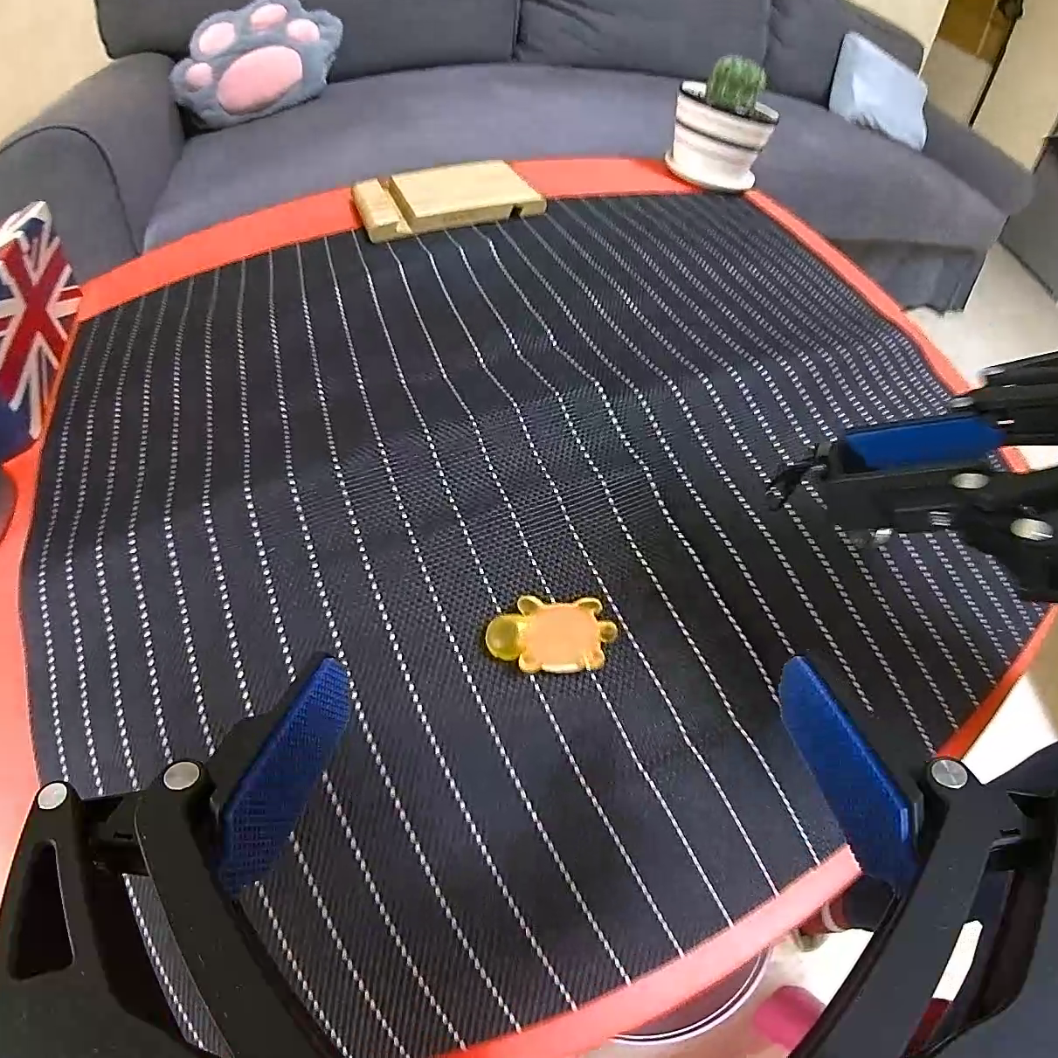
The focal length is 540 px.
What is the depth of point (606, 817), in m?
0.158
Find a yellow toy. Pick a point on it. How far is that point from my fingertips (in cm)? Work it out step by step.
Where the fingertips would meet: pixel (564, 653), depth ≈ 13.1 cm
Yellow toy: pixel (551, 638), depth ≈ 17.9 cm
Forward = object depth - fingertip depth = 17.9 - 13.1 = 4.8 cm
Right of the fingertips ≈ -0.4 cm
Down from the fingertips ≈ 0.7 cm
Distance = √(forward² + right² + down²) = √(4.8² + (-0.4)² + 0.7²) = 4.9 cm
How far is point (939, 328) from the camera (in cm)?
127.9
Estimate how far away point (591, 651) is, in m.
0.178
